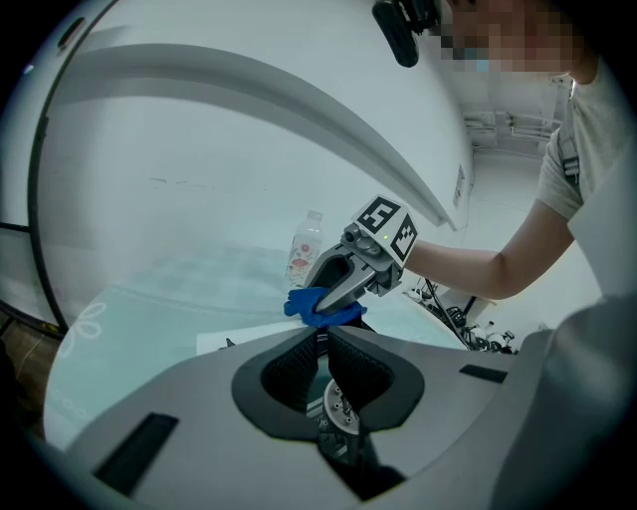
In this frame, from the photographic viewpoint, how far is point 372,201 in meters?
0.22

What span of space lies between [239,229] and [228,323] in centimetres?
47.7

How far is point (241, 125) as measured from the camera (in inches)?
17.97

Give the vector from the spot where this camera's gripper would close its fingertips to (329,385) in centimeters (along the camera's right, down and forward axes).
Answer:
(0.3, 8.8, 2.0)

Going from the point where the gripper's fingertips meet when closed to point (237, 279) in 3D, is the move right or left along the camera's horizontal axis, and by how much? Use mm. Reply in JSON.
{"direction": "left", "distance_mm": 246}

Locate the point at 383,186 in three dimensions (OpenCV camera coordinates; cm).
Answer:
(44.8, -47.2, 95.6)

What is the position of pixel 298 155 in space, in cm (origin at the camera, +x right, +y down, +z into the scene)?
(-10.0, -45.5, 62.0)

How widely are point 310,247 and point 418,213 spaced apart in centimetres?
144.8

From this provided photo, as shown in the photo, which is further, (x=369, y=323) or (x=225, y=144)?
(x=225, y=144)

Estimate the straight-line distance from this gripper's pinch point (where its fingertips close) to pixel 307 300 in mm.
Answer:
94

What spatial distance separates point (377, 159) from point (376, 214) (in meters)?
0.91

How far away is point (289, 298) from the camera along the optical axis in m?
0.21

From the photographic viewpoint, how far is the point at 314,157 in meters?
0.66

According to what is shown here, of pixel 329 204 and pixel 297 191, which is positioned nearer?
pixel 297 191

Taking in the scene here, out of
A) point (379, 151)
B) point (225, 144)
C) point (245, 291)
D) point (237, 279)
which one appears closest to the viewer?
point (245, 291)

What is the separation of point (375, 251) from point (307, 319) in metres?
0.13

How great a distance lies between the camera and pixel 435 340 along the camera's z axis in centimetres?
35.6

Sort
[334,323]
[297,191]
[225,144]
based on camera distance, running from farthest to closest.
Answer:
[297,191]
[225,144]
[334,323]

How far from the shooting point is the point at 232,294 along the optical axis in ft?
1.09

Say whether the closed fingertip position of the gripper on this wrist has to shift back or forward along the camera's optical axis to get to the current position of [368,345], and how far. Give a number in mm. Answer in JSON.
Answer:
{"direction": "back", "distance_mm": 37}

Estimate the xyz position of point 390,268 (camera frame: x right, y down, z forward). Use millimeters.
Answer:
(98, 20, 196)

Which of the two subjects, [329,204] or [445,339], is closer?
[445,339]

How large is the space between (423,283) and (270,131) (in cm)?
233.8

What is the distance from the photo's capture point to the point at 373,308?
18.29 inches

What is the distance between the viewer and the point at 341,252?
24.0 cm

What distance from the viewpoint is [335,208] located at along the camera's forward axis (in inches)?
32.48

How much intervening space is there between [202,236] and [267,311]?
487mm
